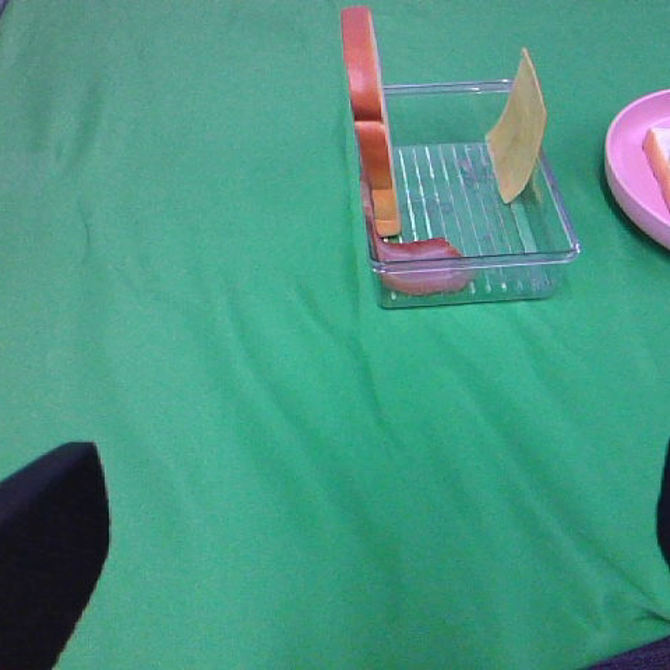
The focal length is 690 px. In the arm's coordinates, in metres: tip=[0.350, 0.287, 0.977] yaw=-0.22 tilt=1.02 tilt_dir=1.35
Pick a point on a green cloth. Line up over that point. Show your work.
Green cloth: pixel (218, 419)
Spot straight below the gripper: below the picture
Gap right in the picture ≈ -0.090 m
Gap up in the picture ≈ 0.146 m
Picture right, in the arm's axes = (cos(yaw), sin(yaw)) = (cos(-0.22), sin(-0.22)) = (0.976, -0.218)
Picture up, in the arm's axes = (-sin(yaw), cos(yaw)) = (0.218, 0.976)
Move = gap right * picture right + gap up * picture up = -0.090 * (0.976, -0.218) + 0.146 * (0.218, 0.976) = (-0.056, 0.162) m
New position = tip + move = (0.350, 0.287) + (-0.056, 0.162) = (0.294, 0.449) m
Length of the move = sqrt((-0.056)^2 + 0.162^2) = 0.171 m
Lined up before moving (within 0.02 m)? 0.171 >= 0.02, so no
